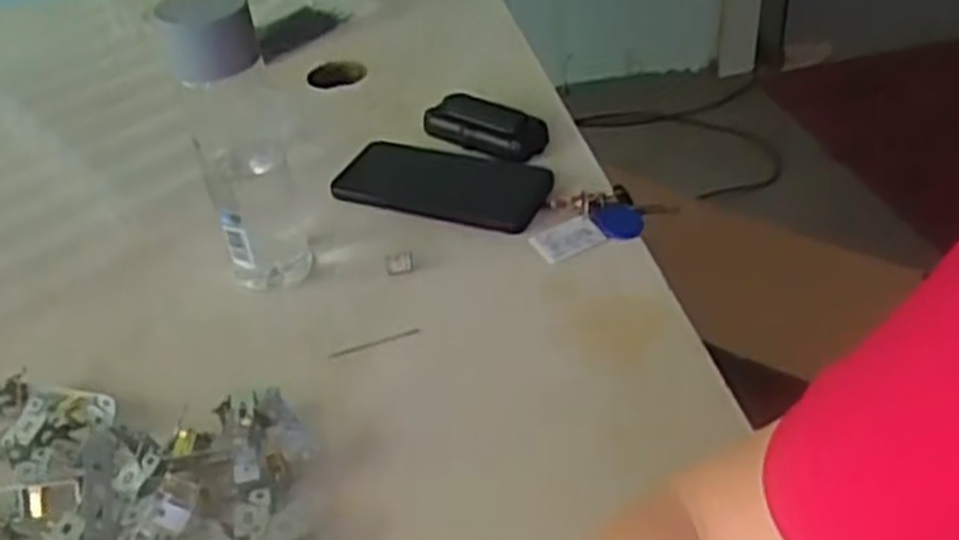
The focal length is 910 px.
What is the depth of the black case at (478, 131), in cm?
76.4
